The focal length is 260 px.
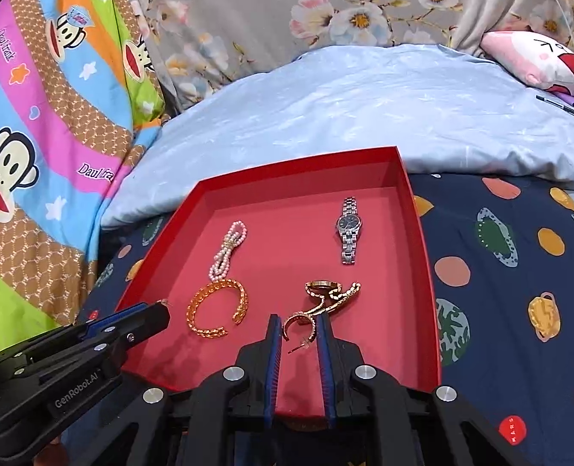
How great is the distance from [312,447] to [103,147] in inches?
28.81

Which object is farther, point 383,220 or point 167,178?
point 167,178

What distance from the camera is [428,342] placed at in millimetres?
116

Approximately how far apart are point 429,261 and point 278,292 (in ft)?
0.42

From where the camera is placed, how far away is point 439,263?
0.600 ft

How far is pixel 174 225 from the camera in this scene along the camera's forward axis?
0.28m

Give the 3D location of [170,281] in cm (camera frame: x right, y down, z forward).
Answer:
(-12.4, 4.9, 25.8)

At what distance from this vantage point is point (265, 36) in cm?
80.8

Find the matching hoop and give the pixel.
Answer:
(298,327)

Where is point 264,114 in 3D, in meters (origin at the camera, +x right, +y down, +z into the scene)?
(-0.048, -0.246, 0.509)

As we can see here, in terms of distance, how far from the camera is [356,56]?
2.427ft

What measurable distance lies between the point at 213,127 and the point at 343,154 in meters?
0.40

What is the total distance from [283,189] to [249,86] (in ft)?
2.34

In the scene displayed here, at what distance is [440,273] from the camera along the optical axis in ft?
0.58

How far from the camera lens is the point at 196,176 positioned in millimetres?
373

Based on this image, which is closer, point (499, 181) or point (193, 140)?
point (499, 181)

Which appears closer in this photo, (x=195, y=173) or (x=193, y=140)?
(x=195, y=173)

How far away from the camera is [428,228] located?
21.2cm
